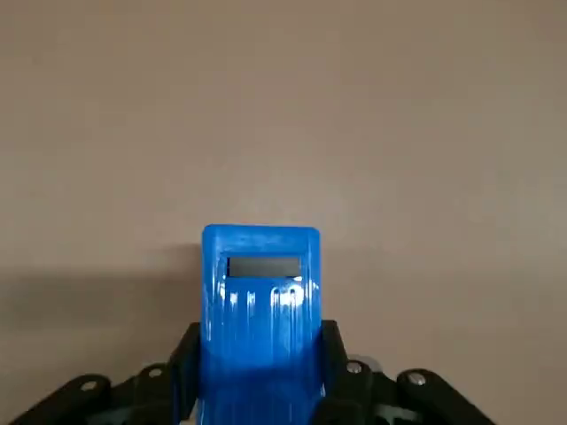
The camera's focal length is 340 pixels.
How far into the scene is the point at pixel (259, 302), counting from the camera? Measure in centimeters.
13.7 centimeters

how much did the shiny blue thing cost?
i can't tell its price from a photo.

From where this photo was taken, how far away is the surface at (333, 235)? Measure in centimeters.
24.1 centimeters

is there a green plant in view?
no, there isn't

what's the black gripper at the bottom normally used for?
it's normally used for grabbing and holding things.

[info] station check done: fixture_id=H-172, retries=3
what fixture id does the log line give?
it's H-172

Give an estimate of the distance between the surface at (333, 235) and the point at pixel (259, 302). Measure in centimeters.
11.5 centimeters

